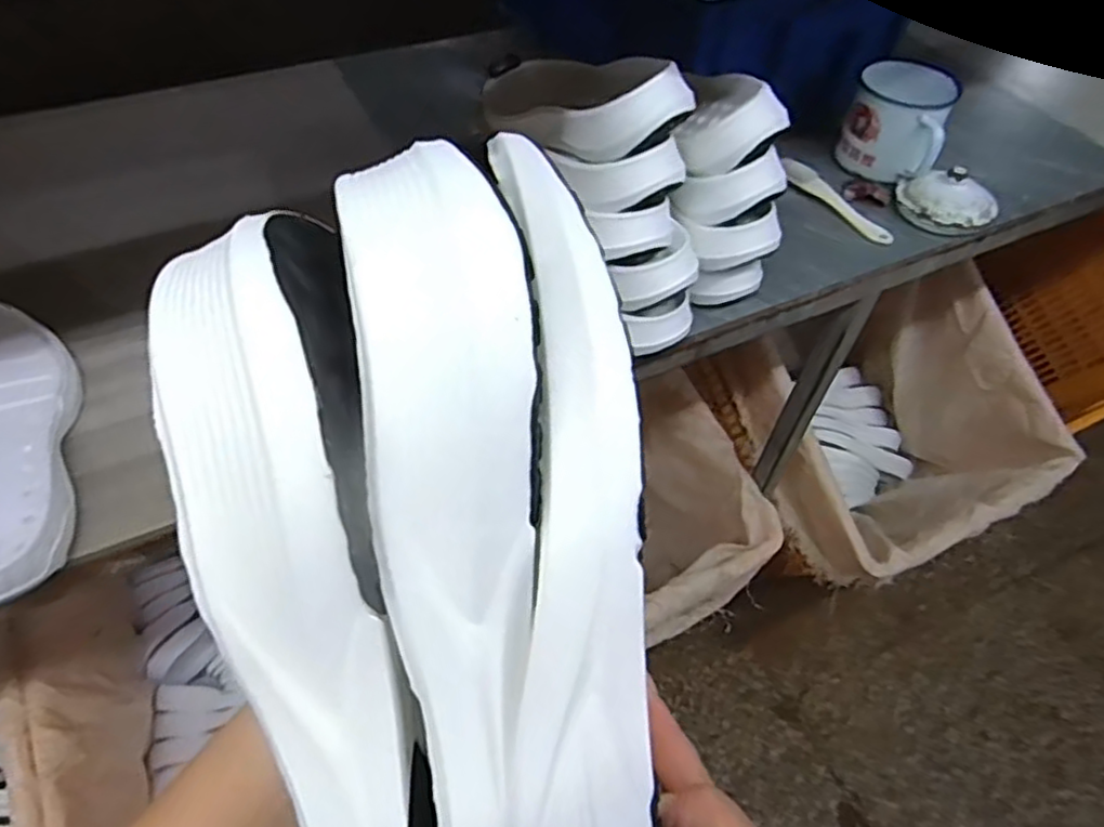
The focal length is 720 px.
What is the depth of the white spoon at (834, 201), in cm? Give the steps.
Opposite edges: (782, 162), (892, 243)
Real size across the view ≈ 14.6 cm
Apparent size = √((892 - 782)² + (243 - 162)²) = 137 px
Distance from the camera = focal length × real size / apparent size = 720 × 14.6 / 137 = 76.7 cm
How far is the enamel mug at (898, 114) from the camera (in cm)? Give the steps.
Opposite edges: (917, 62), (876, 182)
Real size across the view ≈ 14.0 cm
Apparent size = √((917 - 876)² + (182 - 62)²) = 127 px
Distance from the camera = focal length × real size / apparent size = 720 × 14.0 / 127 = 79.4 cm
